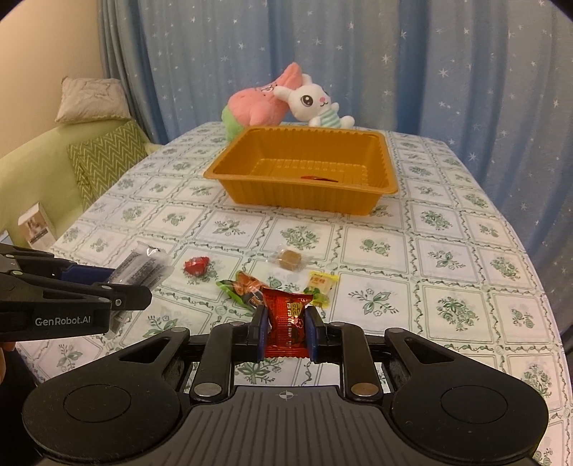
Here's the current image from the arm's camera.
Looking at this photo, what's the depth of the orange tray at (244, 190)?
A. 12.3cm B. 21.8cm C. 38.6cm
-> C
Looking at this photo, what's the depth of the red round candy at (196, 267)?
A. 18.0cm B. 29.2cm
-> B
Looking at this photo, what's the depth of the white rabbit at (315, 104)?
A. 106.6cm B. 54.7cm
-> B
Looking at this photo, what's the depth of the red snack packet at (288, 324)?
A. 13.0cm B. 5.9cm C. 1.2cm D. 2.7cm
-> A
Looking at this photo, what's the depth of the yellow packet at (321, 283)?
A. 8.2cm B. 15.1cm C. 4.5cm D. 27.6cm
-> D
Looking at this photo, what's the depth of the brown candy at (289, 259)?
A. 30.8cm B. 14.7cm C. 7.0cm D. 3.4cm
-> A
